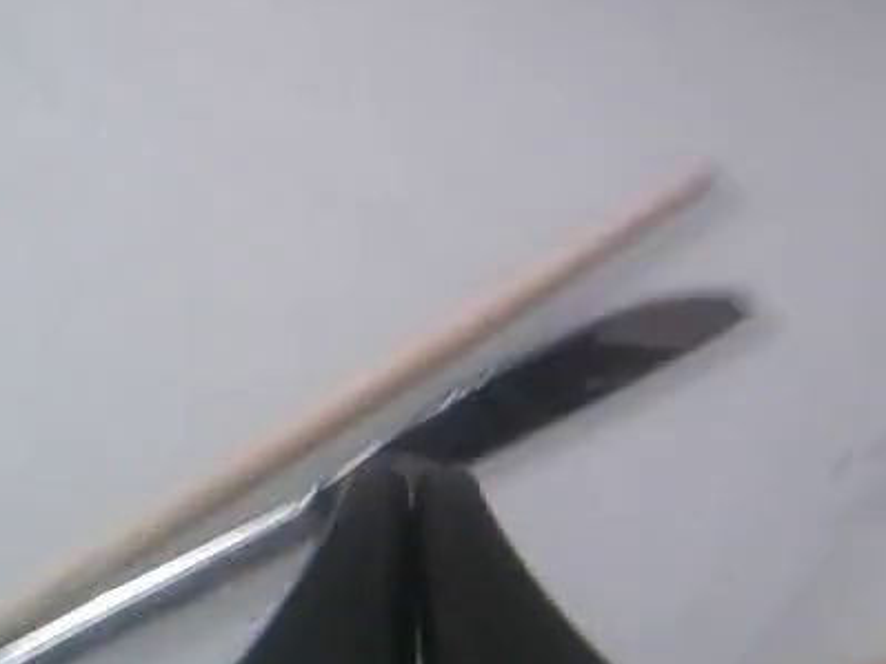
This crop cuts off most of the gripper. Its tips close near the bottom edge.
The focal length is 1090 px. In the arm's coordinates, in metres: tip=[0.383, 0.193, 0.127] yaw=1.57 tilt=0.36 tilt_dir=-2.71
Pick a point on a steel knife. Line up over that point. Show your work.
Steel knife: at (558, 387)
Where the gripper would land: (474, 453)
Error right in the picture ≈ 0.018 m
Error up in the picture ≈ 0.016 m
Picture right, in the arm's axes = (cos(yaw), sin(yaw)) = (cos(1.57), sin(1.57)) = (0.001, 1.000)
Picture up, in the arm's axes = (-sin(yaw), cos(yaw)) = (-1.000, 0.001)
Move = error right × picture right + error up × picture up = 0.018 × (0.001, 1.000) + 0.016 × (-1.000, 0.001) = (-0.016, 0.018) m
Target = tip + move = (0.383, 0.193) + (-0.016, 0.018) = (0.367, 0.211) m
Distance to move = √((-0.016)² + 0.018²) = 0.024 m
Lined up to begin with (within 0.02 m)? 0.024 ≥ 0.02, so no
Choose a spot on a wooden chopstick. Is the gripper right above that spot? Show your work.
Wooden chopstick: at (303, 429)
Where the gripper would land: (474, 453)
Error right in the picture ≈ -0.040 m
Error up in the picture ≈ 0.004 m
Picture right, in the arm's axes = (cos(yaw), sin(yaw)) = (cos(1.57), sin(1.57)) = (0.001, 1.000)
Picture up, in the arm's axes = (-sin(yaw), cos(yaw)) = (-1.000, 0.001)
Move = error right × picture right + error up × picture up = -0.040 × (0.001, 1.000) + 0.004 × (-1.000, 0.001) = (-0.004, -0.040) m
Target = tip + move = (0.383, 0.193) + (-0.004, -0.040) = (0.379, 0.153) m
Distance to move = √((-0.004)² + (-0.040)²) = 0.040 m
Lined up (within 0.02 m)? 0.040 ≥ 0.02, so no
